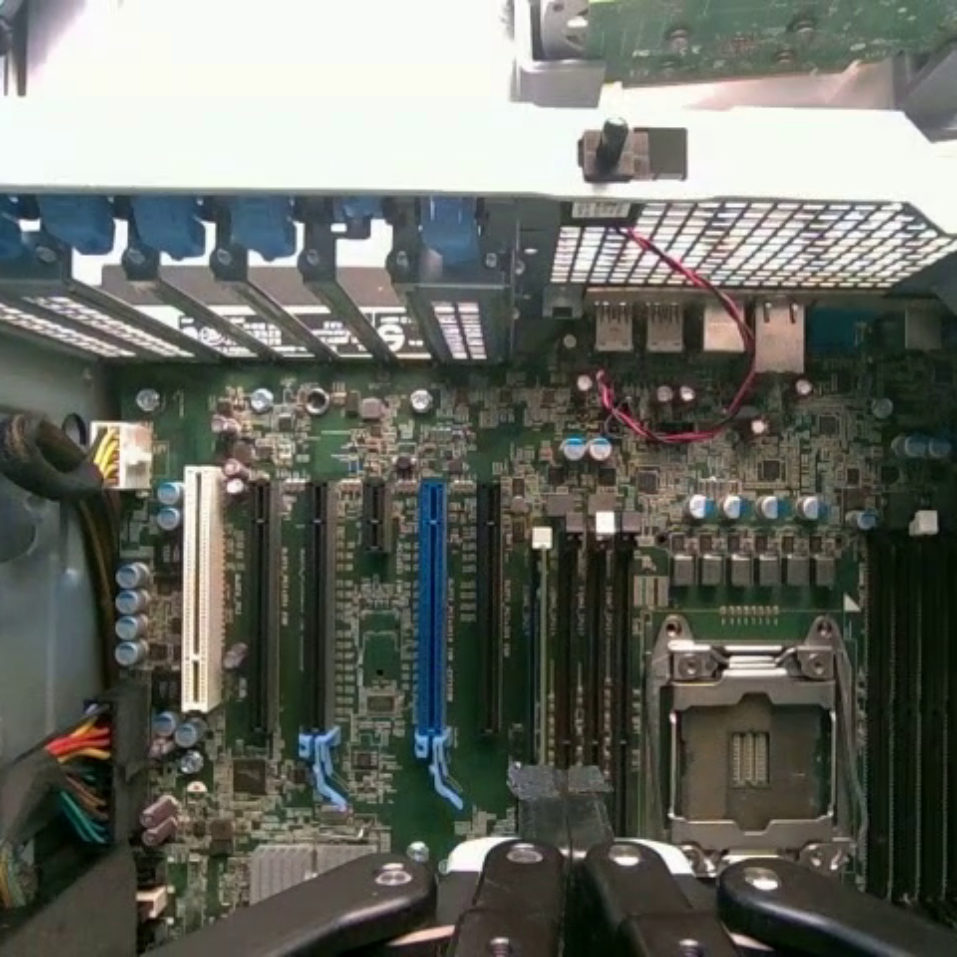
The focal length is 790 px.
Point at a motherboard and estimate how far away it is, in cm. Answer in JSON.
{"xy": [423, 579], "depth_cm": 28.0}
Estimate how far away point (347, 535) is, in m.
0.290
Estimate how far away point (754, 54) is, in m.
0.268
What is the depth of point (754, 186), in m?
0.141
